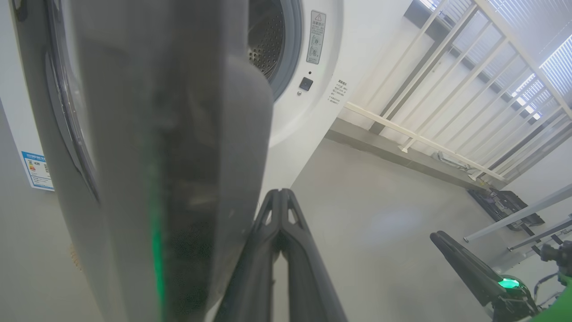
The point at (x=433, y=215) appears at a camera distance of 1190 mm.
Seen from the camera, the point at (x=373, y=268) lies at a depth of 746 mm.
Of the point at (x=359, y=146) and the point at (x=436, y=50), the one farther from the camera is the point at (x=359, y=146).
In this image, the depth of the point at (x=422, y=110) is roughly 1323 mm.
